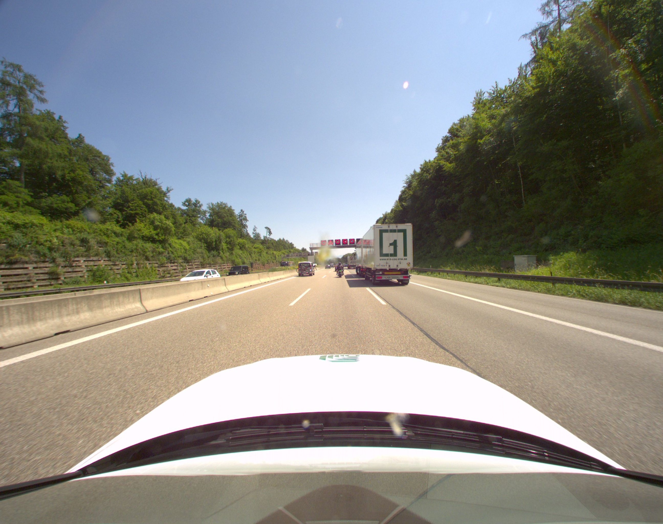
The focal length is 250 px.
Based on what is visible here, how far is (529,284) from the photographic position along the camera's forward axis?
1240 cm

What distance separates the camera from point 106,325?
6.42 meters

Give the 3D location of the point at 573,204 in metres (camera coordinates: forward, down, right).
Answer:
(20.08, -4.52, 19.18)

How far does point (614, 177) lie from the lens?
16478 millimetres

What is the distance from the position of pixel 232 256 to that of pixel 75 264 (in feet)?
135

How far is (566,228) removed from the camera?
61.7ft

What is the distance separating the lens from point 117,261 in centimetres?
3309

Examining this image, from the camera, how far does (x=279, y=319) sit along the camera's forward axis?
6674 millimetres

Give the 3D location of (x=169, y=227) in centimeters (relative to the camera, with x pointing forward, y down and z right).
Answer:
(4444, -579, -2982)

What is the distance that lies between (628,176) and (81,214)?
7155 cm

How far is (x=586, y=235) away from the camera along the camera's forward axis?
15685 mm

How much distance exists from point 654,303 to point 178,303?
1594cm

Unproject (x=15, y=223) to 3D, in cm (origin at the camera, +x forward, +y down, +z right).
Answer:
(2362, -347, -3054)

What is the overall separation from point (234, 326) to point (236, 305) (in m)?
3.25

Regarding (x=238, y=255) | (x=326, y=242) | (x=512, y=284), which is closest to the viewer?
(x=512, y=284)

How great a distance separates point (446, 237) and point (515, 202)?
12455 millimetres

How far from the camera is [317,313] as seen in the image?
7.45m

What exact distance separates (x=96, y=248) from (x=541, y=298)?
43575mm

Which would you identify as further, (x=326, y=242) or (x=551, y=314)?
(x=326, y=242)

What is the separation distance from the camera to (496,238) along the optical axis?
87.2 ft

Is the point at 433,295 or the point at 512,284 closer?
the point at 433,295

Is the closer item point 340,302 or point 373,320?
point 373,320

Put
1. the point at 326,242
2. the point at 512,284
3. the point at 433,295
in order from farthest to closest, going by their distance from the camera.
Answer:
the point at 326,242, the point at 512,284, the point at 433,295
